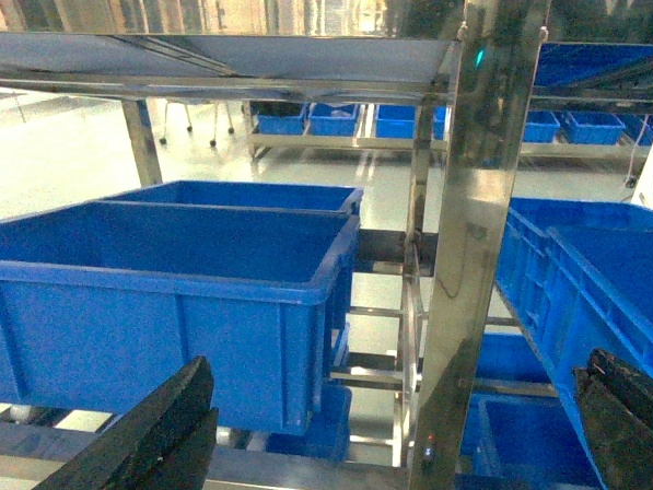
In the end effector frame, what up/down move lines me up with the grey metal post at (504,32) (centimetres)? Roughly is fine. Up by 6 centimetres.
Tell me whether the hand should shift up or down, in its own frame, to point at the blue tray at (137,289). Down.
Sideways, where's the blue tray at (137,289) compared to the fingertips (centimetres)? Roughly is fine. Left by 21 centimetres.
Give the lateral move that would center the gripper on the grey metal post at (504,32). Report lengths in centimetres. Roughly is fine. Right by 6 centimetres.
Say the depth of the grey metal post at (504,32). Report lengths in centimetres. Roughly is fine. 21 centimetres.
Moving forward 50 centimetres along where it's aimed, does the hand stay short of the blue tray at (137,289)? Nope.
